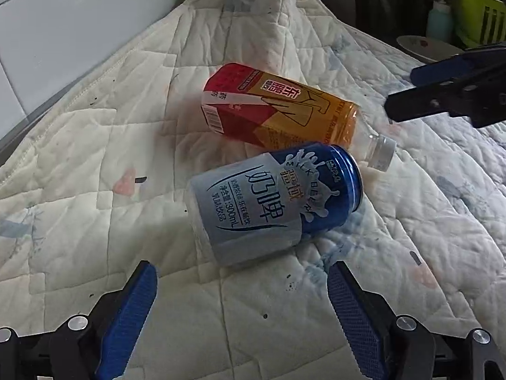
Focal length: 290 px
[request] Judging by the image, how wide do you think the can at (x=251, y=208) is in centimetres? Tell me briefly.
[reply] Around 6.3 cm across.
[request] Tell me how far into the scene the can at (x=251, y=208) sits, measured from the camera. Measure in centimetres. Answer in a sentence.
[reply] It's roughly 16.3 cm from the lens.
